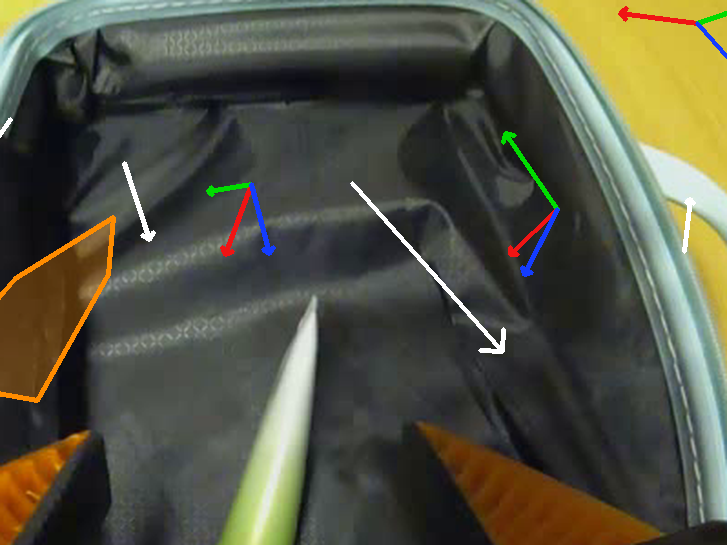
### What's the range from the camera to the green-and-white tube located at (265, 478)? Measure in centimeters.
About 16.5 cm

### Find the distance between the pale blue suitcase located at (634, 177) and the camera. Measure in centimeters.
About 18.2 cm

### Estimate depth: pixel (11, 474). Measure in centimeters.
About 10.8 cm

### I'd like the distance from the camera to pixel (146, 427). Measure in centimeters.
About 18.5 cm

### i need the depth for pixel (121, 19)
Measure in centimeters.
About 20.4 cm

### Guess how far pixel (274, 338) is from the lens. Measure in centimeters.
About 20.8 cm

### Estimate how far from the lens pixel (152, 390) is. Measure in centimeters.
About 19.1 cm

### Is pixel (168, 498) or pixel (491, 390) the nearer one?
Pixel (168, 498)

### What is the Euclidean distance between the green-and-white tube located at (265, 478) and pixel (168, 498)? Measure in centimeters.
About 3.9 cm

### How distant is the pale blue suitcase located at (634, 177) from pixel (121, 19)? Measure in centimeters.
About 21.1 cm

